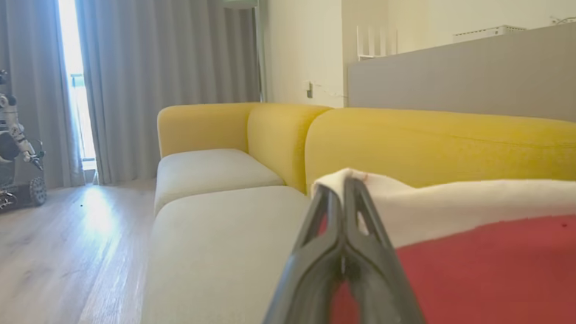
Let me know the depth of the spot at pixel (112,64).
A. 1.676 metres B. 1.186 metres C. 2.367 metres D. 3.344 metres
D.
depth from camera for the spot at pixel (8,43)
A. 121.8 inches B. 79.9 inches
A.
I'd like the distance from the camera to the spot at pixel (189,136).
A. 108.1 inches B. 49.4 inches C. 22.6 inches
A.
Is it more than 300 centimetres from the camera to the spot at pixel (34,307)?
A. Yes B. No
B.
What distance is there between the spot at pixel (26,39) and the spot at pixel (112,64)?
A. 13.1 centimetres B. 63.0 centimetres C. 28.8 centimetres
B.
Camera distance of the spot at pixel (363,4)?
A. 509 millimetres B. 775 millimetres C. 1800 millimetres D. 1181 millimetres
C.
